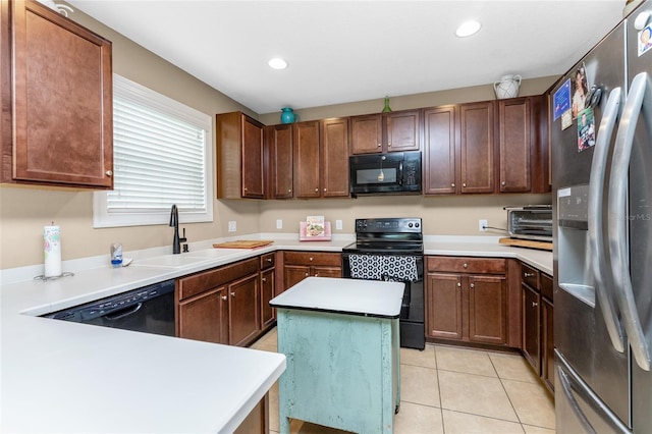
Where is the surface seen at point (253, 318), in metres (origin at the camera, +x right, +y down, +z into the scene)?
(-0.67, 0.94, 2.66)

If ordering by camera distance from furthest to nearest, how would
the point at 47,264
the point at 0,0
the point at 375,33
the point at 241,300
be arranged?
the point at 241,300 > the point at 375,33 > the point at 47,264 > the point at 0,0

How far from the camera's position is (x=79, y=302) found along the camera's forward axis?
4.26 feet

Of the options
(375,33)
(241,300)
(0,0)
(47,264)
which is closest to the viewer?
(0,0)

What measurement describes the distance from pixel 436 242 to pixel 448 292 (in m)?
0.67

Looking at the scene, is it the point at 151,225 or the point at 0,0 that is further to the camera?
the point at 151,225

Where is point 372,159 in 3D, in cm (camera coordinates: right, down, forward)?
(49, -60, 301)

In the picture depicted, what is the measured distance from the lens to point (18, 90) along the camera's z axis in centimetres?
129

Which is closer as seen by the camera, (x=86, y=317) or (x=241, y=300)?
(x=86, y=317)

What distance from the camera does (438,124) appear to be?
2848mm

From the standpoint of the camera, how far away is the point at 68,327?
2.99 ft

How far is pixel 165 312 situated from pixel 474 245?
2.73 m

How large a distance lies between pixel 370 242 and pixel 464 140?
1.37m

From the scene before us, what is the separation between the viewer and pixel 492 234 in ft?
9.86

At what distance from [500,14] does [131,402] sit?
8.74ft

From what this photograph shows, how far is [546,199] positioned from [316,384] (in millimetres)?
2827

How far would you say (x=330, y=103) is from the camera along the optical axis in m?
3.49

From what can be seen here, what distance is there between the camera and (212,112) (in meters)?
3.00

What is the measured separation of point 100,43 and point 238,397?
205 cm

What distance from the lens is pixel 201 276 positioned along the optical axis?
2021 millimetres

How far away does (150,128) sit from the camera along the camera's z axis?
91.8 inches

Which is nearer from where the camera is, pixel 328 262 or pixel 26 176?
pixel 26 176

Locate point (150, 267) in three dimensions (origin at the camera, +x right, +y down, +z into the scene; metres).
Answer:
(-1.18, 0.34, 1.92)
